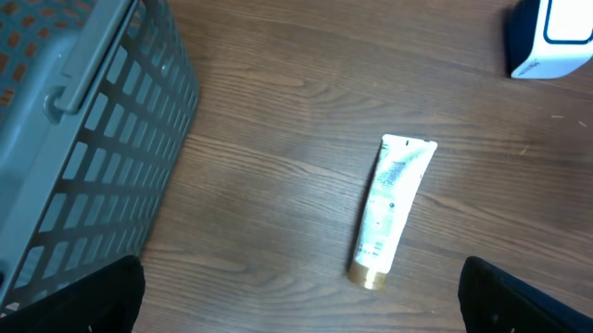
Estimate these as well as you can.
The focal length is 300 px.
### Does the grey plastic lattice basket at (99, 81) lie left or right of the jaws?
left

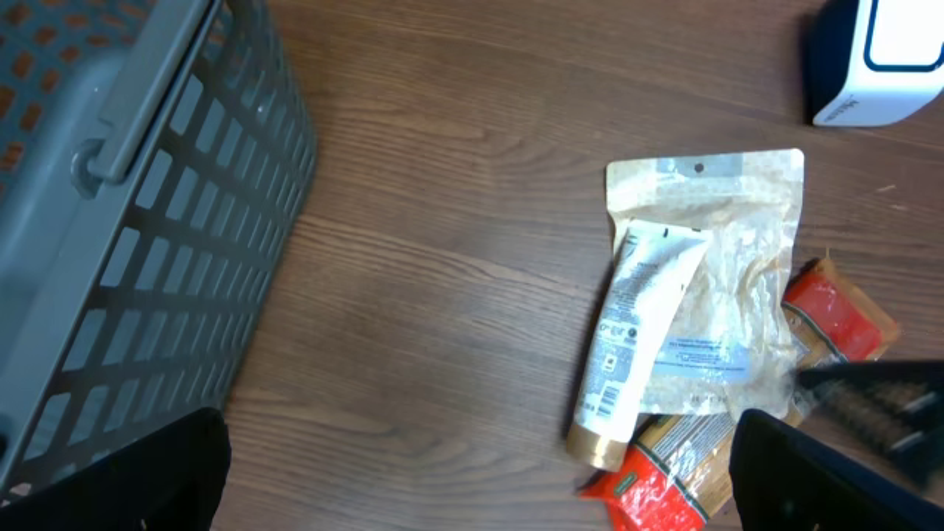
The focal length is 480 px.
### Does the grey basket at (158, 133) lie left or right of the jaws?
left

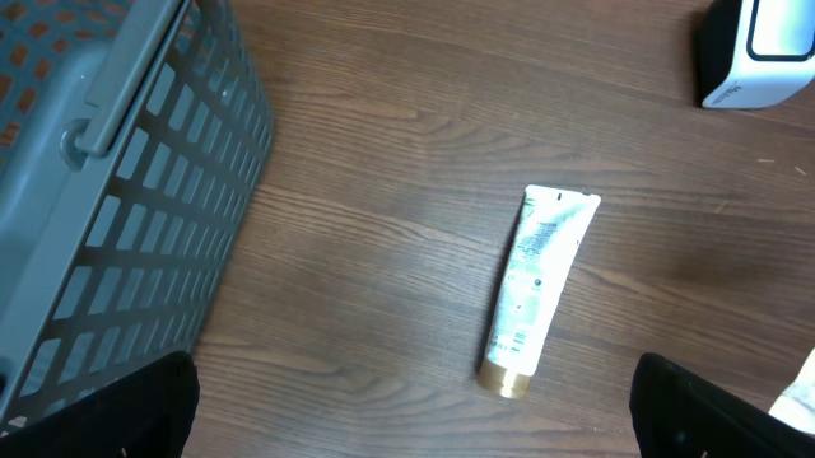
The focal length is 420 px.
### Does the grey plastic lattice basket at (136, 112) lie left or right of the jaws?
left

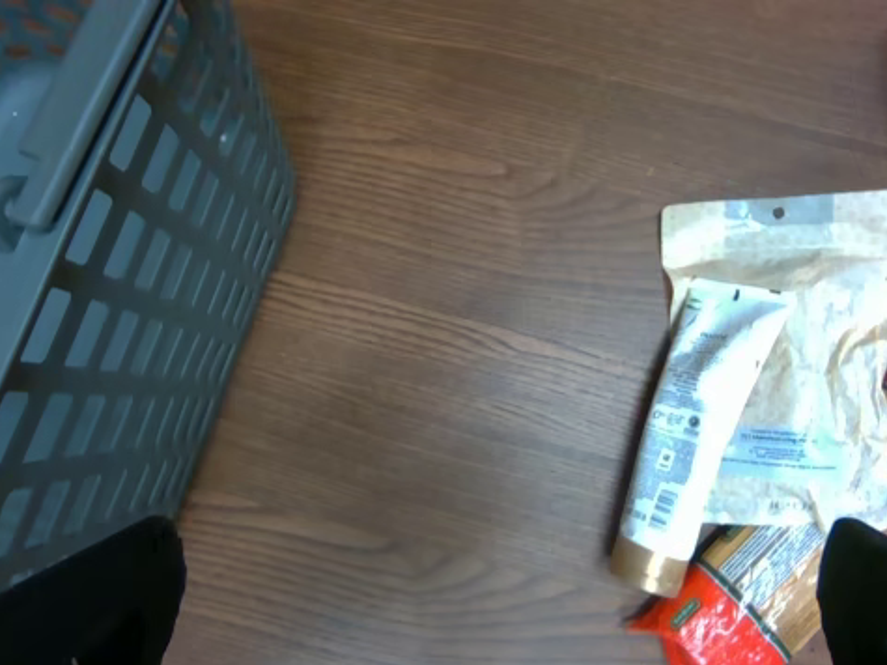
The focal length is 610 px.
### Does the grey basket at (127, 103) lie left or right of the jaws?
left

